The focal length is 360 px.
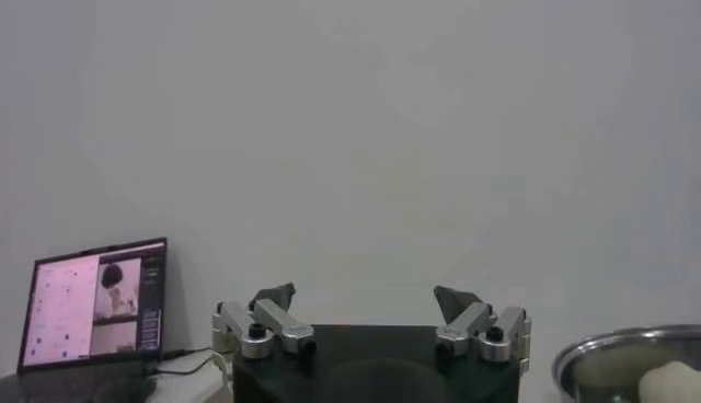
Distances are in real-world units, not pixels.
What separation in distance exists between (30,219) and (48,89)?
341mm

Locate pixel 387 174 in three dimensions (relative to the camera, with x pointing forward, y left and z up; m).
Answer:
(0.701, -0.068, 0.055)

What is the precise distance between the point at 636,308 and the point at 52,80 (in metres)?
1.38

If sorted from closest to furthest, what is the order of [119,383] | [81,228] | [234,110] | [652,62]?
1. [119,383]
2. [652,62]
3. [234,110]
4. [81,228]

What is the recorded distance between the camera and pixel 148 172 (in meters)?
0.85

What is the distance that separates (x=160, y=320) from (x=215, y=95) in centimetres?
50.0

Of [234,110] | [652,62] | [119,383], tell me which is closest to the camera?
[119,383]

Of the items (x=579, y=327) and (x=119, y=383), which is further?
(x=579, y=327)

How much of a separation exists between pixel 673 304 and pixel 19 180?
145.4cm

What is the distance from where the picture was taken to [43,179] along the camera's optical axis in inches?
36.31

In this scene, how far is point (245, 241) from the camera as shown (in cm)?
77.4

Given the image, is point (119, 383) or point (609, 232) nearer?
point (119, 383)

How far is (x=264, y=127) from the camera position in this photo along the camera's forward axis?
30.60 inches

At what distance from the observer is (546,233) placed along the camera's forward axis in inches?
24.45

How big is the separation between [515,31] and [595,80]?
16.2 centimetres

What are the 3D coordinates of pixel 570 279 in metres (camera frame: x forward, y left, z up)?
(0.608, -0.370, -0.130)

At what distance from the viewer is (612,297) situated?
59.1 centimetres

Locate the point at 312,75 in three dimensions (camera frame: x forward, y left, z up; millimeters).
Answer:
(753, 83, 268)

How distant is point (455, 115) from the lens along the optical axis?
2.203 ft

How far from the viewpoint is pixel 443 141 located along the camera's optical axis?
0.68 metres

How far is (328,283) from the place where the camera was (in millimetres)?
721

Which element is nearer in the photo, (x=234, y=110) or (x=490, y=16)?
(x=490, y=16)

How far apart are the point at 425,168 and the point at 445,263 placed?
18.1cm
